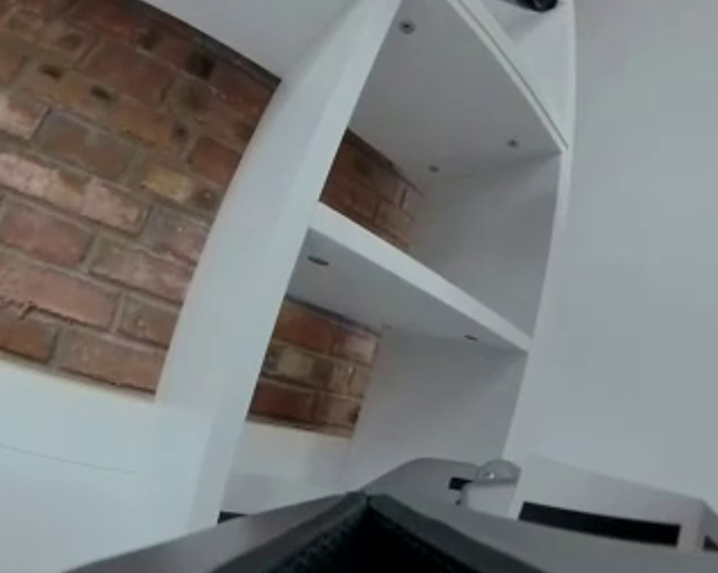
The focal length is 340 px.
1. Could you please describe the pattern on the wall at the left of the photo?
It has a pattern of reddish-brown bricks separated by mortar lines.
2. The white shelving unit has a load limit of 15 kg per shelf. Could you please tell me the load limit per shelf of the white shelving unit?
15 kg per shelf
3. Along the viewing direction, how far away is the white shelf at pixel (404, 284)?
Roughly 0.220 m.
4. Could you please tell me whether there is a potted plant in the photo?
No, there is no potted plant in view.
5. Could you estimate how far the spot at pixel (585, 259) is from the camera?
Roughly 0.656 m.
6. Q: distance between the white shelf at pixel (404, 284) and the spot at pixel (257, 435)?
Roughly 0.284 m.
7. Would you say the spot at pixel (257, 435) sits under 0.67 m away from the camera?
Yep.
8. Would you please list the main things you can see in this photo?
I can see a white shelving unit, a brick wall, a plain pale surface on the right, and some grey, white and black objects at the bottom.
